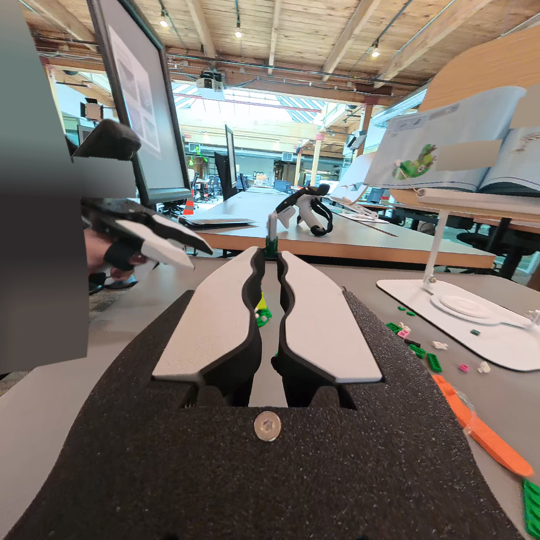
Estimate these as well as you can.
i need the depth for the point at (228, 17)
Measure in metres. Roughly 3.700 metres.
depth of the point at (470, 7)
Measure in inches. Roughly 113.6 inches.
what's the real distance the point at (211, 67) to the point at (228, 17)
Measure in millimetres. Roughly 1198 millimetres.
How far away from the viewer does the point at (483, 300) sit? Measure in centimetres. Roughly 38.6 centimetres.
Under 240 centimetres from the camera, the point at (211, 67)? No.
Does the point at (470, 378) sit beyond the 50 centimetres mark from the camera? No.
